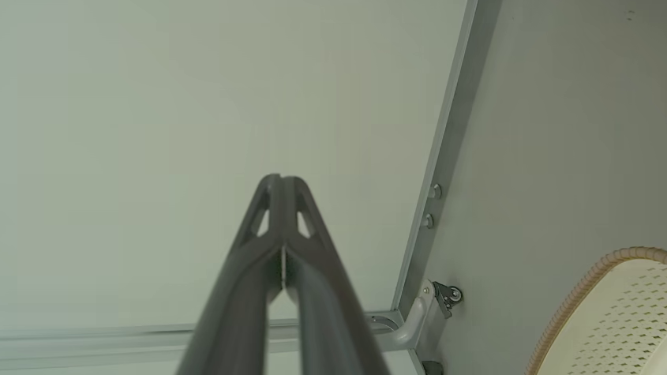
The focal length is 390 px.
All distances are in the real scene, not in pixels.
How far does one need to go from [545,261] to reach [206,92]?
61.6 centimetres

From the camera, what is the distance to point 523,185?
685mm

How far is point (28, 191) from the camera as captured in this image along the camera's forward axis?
0.683m

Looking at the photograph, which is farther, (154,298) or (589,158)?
(154,298)

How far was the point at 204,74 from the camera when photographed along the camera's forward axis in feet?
2.118

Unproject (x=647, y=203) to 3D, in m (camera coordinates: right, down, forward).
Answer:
(0.356, 0.016, 0.492)

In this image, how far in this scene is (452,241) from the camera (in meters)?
0.906

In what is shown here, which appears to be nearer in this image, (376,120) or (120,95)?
(120,95)

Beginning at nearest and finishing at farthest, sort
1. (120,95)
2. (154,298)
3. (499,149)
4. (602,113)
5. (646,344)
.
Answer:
(646,344), (602,113), (120,95), (499,149), (154,298)

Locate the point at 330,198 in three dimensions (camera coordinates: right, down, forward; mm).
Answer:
(-8, 23, 844)

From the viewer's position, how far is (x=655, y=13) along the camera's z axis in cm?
46.1

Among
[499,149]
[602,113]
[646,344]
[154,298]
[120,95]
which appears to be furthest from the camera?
[154,298]

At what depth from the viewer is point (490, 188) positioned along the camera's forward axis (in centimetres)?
76.9

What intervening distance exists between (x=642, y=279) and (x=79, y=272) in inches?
37.87

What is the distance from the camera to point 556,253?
0.630 m

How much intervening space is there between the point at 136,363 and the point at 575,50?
99.8 centimetres

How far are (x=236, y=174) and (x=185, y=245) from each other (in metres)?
0.220

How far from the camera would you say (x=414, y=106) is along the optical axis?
763 millimetres

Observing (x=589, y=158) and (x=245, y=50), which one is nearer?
(x=589, y=158)

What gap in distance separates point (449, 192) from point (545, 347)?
1.549ft

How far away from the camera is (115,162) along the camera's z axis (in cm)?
69.7

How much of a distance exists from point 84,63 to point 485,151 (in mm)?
750

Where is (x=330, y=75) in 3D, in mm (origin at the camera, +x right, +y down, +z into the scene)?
(-5, -204, 694)
